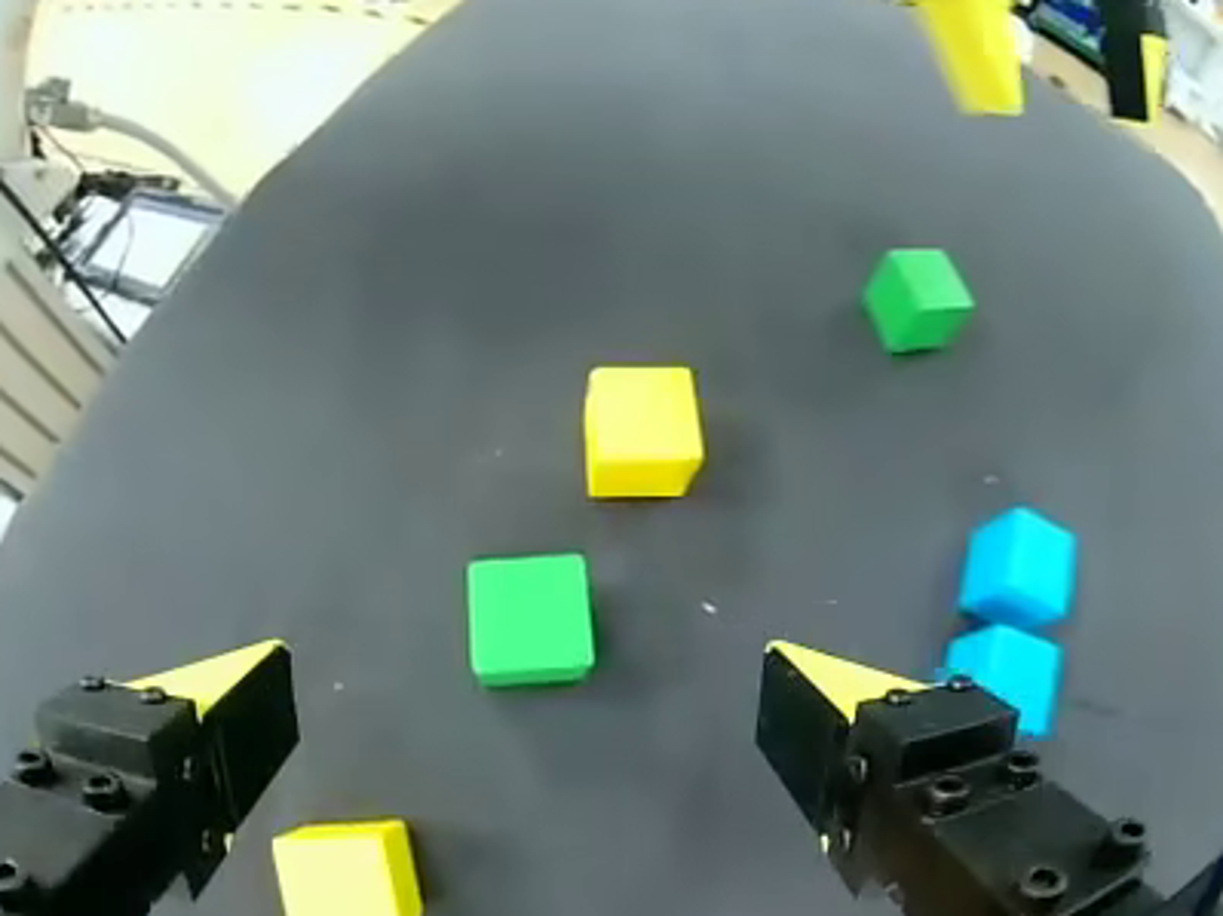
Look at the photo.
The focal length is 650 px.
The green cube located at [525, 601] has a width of 1 inch.
